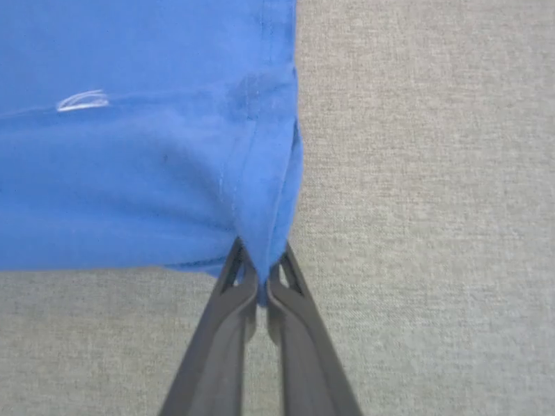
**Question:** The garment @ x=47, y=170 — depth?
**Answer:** 15.6 centimetres

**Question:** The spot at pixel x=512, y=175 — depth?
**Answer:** 16.8 centimetres

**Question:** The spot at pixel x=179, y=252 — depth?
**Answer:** 14.4 centimetres

